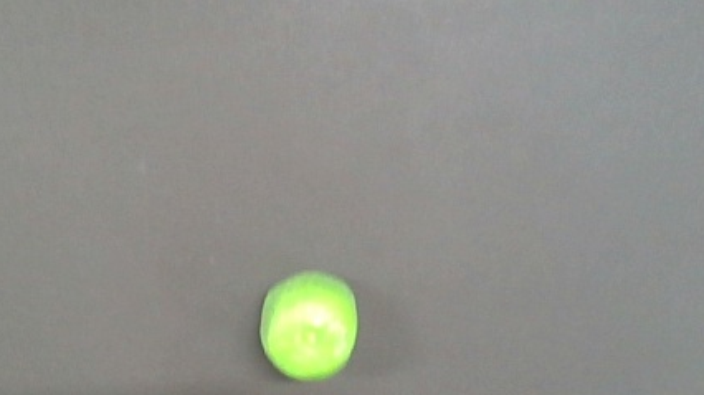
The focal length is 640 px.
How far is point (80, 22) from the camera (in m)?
0.45
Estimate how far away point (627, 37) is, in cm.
44.4
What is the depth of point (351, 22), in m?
0.45
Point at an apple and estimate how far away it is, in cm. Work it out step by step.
Pixel: (309, 328)
Opposite edges: (309, 271), (309, 380)
Size in pixels = 380 - 271 = 109 px
Actual size ≈ 7.7 cm
Depth = focal length · actual size / size in pixels = 640 · 7.7 / 109 = 45.2 cm
